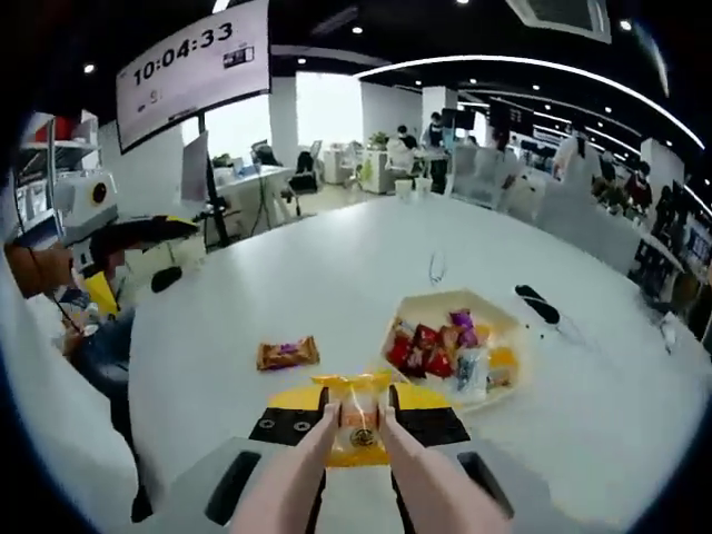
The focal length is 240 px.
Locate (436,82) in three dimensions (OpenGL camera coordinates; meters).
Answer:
(1.632, 4.140, -3.582)

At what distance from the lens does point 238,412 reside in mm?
201

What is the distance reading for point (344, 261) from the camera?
422 mm

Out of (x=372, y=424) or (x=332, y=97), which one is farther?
(x=332, y=97)

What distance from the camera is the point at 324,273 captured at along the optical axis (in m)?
0.398

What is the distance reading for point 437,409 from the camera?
0.080 m

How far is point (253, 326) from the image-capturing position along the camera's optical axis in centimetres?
30.4

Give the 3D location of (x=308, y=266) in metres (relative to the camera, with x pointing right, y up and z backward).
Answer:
(-0.093, 0.017, -0.417)

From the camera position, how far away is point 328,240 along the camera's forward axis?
49.0cm

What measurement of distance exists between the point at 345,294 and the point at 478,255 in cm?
27.6

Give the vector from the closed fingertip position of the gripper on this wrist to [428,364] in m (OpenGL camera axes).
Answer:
(0.059, -0.036, -0.096)

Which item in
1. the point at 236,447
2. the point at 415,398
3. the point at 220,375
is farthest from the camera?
the point at 220,375

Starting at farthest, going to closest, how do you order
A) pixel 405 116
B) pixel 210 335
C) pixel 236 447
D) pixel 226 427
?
pixel 405 116 → pixel 210 335 → pixel 226 427 → pixel 236 447

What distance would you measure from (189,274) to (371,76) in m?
5.341

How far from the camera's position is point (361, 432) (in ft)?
0.329

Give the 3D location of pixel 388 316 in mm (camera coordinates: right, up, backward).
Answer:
(38, -55, -313)

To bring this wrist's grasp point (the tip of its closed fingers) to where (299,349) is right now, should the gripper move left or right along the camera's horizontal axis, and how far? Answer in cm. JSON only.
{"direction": "left", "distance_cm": 8.1}

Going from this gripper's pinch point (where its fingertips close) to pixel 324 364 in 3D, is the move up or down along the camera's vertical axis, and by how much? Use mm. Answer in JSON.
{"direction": "down", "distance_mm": 47}

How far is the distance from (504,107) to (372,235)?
382.6cm

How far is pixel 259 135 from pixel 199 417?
14.071 feet

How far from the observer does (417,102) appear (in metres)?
4.398

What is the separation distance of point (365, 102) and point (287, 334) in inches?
206.79

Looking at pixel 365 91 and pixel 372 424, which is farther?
pixel 365 91

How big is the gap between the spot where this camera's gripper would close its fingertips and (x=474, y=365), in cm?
14.9

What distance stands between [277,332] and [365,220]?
0.359 m

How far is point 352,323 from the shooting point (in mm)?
307
